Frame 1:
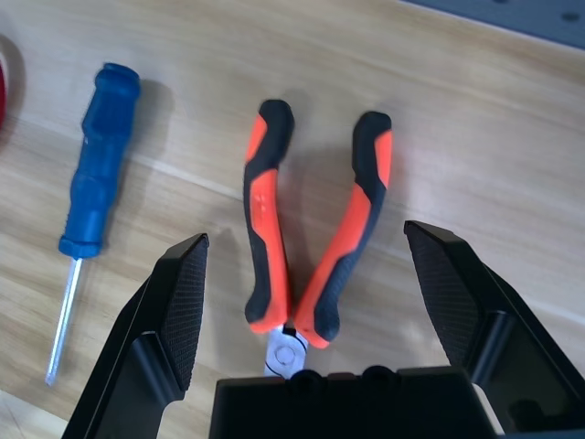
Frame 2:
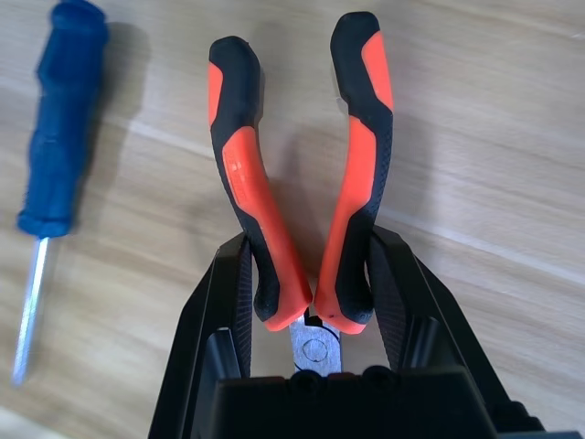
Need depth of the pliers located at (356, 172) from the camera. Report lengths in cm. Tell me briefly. 11.7 centimeters or so.
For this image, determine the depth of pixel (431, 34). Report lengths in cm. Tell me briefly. Maybe 13.2 centimeters.
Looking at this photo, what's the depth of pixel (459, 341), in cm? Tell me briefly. Around 7.6 centimeters.
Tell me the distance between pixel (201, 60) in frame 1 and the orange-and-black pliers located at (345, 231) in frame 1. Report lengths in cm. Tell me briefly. About 10.8 centimeters apart.
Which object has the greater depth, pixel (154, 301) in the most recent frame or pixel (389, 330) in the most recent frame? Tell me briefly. Pixel (154, 301) in the most recent frame sits farther back.
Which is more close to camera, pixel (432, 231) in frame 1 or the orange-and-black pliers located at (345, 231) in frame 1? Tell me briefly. Pixel (432, 231) in frame 1 sits closer.
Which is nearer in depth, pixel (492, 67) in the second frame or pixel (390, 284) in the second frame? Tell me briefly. I'd say pixel (390, 284) in the second frame.
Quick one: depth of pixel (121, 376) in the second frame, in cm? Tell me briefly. Around 15.7 centimeters.
